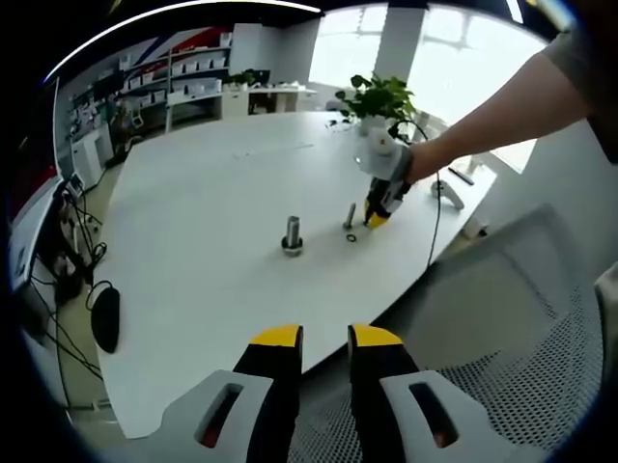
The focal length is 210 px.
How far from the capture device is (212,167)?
19.82 inches

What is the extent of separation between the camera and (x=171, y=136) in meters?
0.700

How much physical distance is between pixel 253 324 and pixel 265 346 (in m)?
0.179

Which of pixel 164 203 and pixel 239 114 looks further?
pixel 239 114

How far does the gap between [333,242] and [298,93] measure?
3.241 m

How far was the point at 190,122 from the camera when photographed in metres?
2.949

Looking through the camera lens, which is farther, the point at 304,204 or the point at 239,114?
the point at 239,114

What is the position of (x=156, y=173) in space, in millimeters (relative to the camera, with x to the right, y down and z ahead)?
(-516, -194, 456)

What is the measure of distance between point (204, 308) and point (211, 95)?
2.907 m

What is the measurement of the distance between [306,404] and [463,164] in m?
1.466

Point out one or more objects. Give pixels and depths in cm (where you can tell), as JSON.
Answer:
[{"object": "mesh chair", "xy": [502, 318]}, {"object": "larger bolt", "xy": [292, 234], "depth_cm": 30.4}, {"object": "short stud", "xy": [350, 216], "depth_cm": 36.9}, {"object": "potted plant", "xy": [380, 99], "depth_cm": 79.5}, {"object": "small dark ring", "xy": [351, 237]}]

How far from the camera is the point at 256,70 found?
256.9 cm

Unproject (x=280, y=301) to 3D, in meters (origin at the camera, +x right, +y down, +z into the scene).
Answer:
(-0.059, 0.091, 0.270)

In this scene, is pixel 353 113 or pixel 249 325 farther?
pixel 353 113

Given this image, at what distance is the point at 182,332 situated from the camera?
20.3cm

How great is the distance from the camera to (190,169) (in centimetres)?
48.7

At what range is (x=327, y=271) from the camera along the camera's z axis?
1.047 ft

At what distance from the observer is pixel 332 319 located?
262mm
